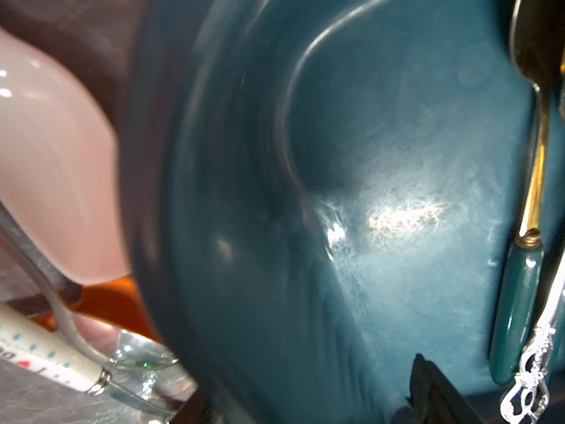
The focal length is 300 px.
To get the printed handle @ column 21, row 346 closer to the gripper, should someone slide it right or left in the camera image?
right
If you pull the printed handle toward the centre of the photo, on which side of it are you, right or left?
right
